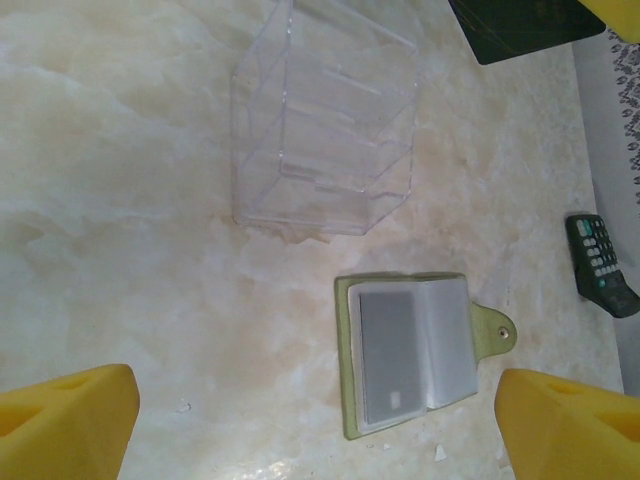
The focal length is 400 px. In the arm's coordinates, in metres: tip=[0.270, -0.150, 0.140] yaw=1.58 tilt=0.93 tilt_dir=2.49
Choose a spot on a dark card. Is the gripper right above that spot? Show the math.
Dark card: pixel (520, 24)
Going straight down, the gripper lands at: (149, 358)
Error right in the picture ≈ 0.101 m
Error up in the picture ≈ 0.148 m
Picture right, in the arm's axes = (cos(yaw), sin(yaw)) = (cos(1.58), sin(1.58)) = (-0.009, 1.000)
Picture up, in the arm's axes = (-sin(yaw), cos(yaw)) = (-1.000, -0.009)
Move = error right · picture right + error up · picture up = 0.101 · (-0.009, 1.000) + 0.148 · (-1.000, -0.009) = (-0.149, 0.100) m
Goal = tip + move = (0.270, -0.150) + (-0.149, 0.100) = (0.121, -0.050) m
Distance to move = √((-0.149)² + 0.100²) = 0.179 m
Lined up (within 0.02 m)? 0.179 ≥ 0.02, so no
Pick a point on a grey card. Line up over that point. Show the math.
Grey card: pixel (389, 354)
Going straight down, the gripper lands at: (149, 358)
Error right in the picture ≈ 0.159 m
Error up in the picture ≈ 0.000 m
Picture right, in the arm's axes = (cos(yaw), sin(yaw)) = (cos(1.58), sin(1.58)) = (-0.009, 1.000)
Picture up, in the arm's axes = (-sin(yaw), cos(yaw)) = (-1.000, -0.009)
Move = error right · picture right + error up · picture up = 0.159 · (-0.009, 1.000) + 0.000 · (-1.000, -0.009) = (-0.001, 0.159) m
Goal = tip + move = (0.270, -0.150) + (-0.001, 0.159) = (0.269, 0.009) m
Distance to move = √((-0.001)² + 0.159²) = 0.159 m
Lined up already (within 0.02 m)? 0.159 ≥ 0.02, so no
